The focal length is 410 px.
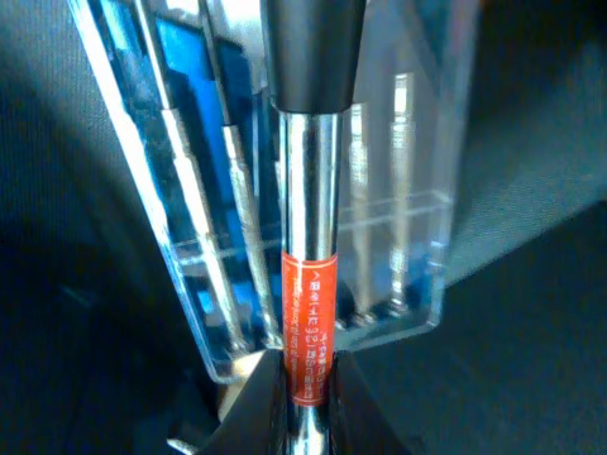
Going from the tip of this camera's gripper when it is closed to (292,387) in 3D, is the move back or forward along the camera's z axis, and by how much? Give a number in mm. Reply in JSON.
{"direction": "back", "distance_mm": 17}

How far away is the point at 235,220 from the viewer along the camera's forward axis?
12.3 cm

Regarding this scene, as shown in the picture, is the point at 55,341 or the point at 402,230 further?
the point at 402,230

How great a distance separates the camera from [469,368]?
5.46 inches

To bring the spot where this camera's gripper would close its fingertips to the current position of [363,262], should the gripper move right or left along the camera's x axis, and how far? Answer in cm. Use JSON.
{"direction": "right", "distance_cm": 2.0}

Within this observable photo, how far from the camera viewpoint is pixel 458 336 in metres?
0.148

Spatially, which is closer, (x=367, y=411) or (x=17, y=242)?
(x=367, y=411)

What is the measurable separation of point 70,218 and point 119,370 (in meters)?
0.049

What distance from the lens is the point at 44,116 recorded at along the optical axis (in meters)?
0.098

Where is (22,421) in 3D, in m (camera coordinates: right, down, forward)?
(-0.063, 0.043, 0.092)

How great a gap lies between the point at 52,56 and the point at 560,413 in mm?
162

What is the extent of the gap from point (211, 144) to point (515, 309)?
0.387 feet

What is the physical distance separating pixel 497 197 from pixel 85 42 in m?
0.131

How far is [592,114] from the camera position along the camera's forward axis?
12.9 centimetres

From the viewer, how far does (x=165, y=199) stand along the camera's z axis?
0.378 ft

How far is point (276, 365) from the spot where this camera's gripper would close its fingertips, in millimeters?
16

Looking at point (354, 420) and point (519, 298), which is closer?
point (354, 420)

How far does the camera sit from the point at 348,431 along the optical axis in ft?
0.195

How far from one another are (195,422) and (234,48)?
0.402ft

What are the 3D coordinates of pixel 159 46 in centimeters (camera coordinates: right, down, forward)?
(-3.3, -4.1, 9.4)

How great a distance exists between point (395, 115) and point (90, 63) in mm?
79

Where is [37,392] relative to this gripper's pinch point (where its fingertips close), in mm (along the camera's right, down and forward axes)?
(-65, 5, 3)

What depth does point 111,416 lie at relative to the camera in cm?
11.4

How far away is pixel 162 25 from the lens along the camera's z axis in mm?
92

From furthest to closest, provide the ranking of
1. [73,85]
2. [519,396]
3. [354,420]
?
[519,396], [73,85], [354,420]

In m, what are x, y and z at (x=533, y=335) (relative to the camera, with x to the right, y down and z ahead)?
(0.078, 0.037, 0.136)

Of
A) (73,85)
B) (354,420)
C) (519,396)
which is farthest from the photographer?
(519,396)
